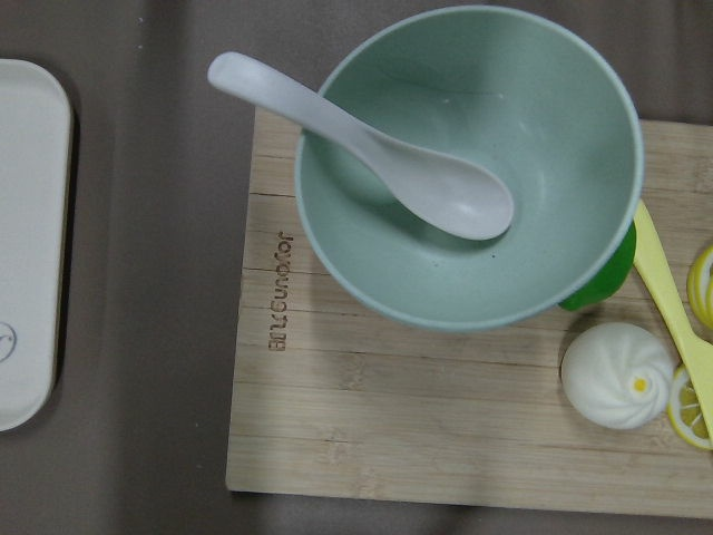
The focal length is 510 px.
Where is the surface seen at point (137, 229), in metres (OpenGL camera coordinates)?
(-0.135, 0.023, -0.316)

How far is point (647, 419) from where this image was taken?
28.4 centimetres

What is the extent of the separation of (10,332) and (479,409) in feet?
0.950

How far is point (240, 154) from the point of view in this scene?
31.9cm

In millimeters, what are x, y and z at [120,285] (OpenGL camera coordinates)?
(-145, -12, -315)

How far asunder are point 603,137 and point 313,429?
0.722ft

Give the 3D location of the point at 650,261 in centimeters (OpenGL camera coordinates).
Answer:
(17.8, 0.3, -31.1)

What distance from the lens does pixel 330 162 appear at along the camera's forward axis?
238 millimetres

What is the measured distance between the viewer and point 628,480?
31.3 cm

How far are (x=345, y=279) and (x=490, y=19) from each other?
0.123m

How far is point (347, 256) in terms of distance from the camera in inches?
8.97

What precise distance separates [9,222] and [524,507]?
359 millimetres

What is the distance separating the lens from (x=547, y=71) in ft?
0.726

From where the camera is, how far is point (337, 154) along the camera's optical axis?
0.790ft

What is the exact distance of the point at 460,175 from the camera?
0.248m

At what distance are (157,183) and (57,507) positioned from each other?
0.681ft

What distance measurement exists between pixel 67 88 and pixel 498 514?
37.6 centimetres

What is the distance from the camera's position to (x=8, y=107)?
315mm
